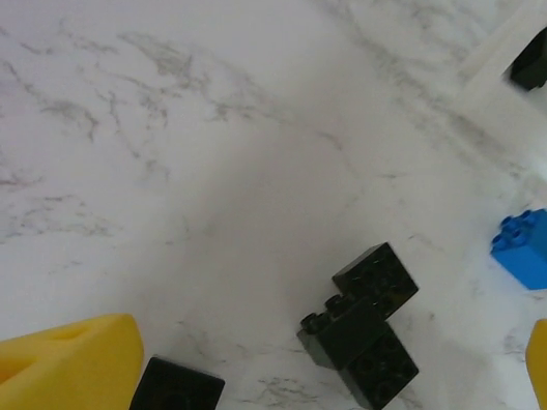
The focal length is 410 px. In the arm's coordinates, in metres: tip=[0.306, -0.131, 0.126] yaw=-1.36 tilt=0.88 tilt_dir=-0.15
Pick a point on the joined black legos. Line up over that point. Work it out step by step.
Joined black legos: pixel (363, 322)
Going straight down, the gripper lands at: (241, 333)
Gap right in the picture ~ 0.050 m
Gap up in the picture ~ 0.005 m
Picture right, in the arm's axes = (cos(yaw), sin(yaw)) = (cos(-1.36), sin(-1.36)) = (0.209, -0.978)
Picture up, in the arm's axes = (-sin(yaw), cos(yaw)) = (0.978, 0.209)
Move = gap right * picture right + gap up * picture up = 0.050 * (0.209, -0.978) + 0.005 * (0.978, 0.209) = (0.015, -0.048) m
Target = tip + move = (0.306, -0.131) + (0.015, -0.048) = (0.321, -0.179) m
Distance to move = sqrt(0.015**2 + (-0.048)**2) = 0.050 m
Lined up to begin with (within 0.02 m)? 0.050 >= 0.02, so no
